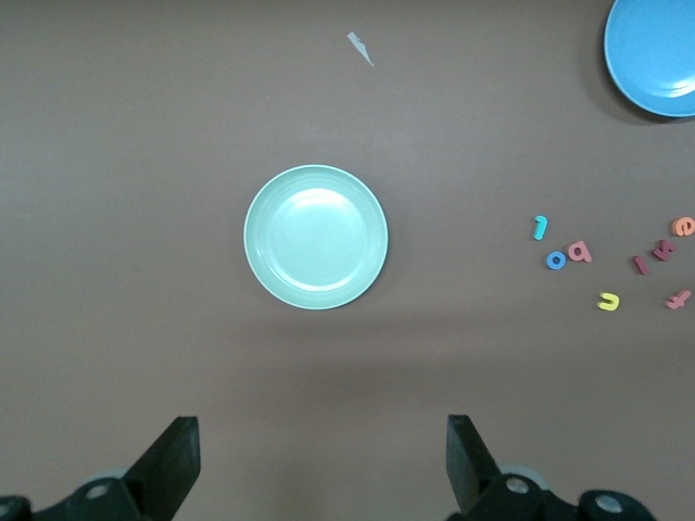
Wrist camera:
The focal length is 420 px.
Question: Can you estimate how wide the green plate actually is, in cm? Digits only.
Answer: 19.9

